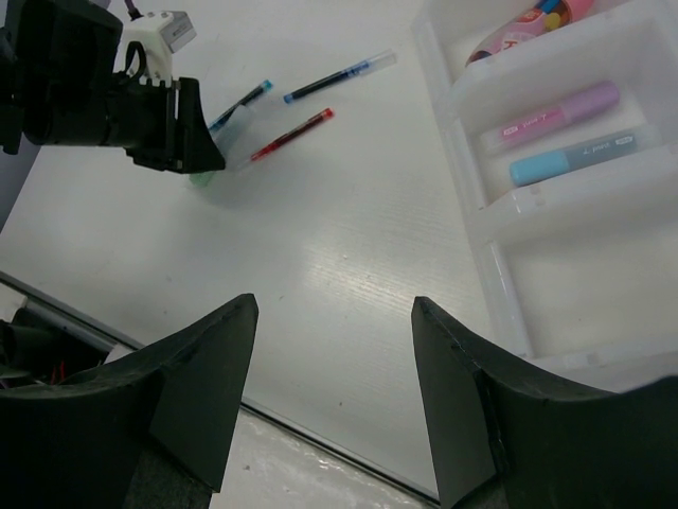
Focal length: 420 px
Q1. Is the camera closer to the tray located at x=572, y=286 than to the spot at x=407, y=193?
(a) Yes
(b) No
A1. (a) Yes

Q2. Is the spot at x=304, y=258 nearer the camera than the spot at x=506, y=117, or is it the reverse?
(a) the spot at x=304, y=258
(b) the spot at x=506, y=117
A2. (b) the spot at x=506, y=117

Q3. What distance separates the spot at x=451, y=143 from the camera?
(a) 8.0 centimeters
(b) 17.4 centimeters
(c) 3.7 centimeters
(d) 37.8 centimeters
A3. (d) 37.8 centimeters

Q4. Range to the spot at x=644, y=369?
(a) 30.7 centimeters
(b) 46.8 centimeters
A4. (a) 30.7 centimeters

